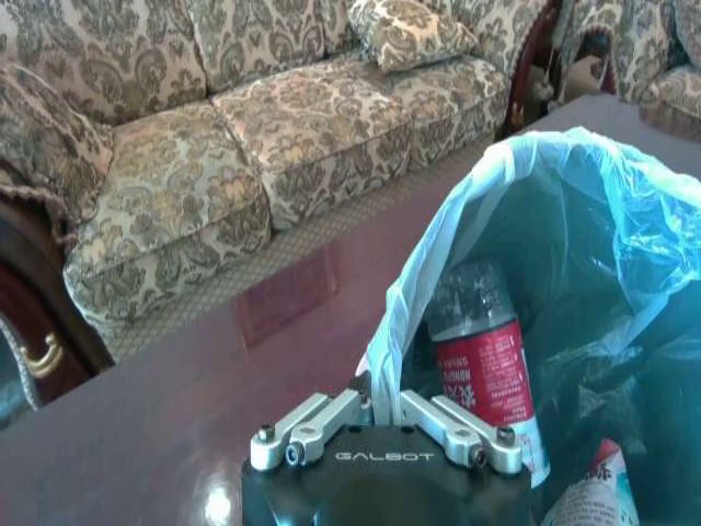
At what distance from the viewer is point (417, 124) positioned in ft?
4.128

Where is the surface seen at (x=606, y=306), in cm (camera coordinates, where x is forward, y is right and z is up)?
(25.5, 18.2, -2.3)

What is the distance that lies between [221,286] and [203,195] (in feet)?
0.695

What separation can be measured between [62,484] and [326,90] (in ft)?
3.736

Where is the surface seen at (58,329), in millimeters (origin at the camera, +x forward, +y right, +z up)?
(921, -771, -127)

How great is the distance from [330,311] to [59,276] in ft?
2.393

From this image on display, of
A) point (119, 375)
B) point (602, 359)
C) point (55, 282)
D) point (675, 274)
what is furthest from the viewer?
point (55, 282)

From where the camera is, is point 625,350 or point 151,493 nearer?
point 625,350

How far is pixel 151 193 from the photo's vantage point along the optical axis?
3.184 ft

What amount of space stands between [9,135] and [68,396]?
553mm

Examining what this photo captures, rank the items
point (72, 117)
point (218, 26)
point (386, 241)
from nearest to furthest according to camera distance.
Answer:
point (386, 241), point (72, 117), point (218, 26)

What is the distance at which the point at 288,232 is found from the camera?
1142 millimetres

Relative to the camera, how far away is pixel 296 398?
0.550 meters

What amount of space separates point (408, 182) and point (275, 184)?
1.719 feet

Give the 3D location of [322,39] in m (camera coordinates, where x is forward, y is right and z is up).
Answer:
(1.552, -0.139, 0.736)

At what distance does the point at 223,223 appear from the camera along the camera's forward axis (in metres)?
0.995

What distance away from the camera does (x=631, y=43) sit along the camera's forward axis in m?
1.357

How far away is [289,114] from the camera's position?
1.211 metres

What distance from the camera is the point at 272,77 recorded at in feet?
4.740

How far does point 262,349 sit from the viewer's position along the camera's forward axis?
0.613 metres

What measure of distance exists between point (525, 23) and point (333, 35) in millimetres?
788

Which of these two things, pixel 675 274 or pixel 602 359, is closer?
pixel 675 274

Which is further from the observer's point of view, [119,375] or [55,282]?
[55,282]
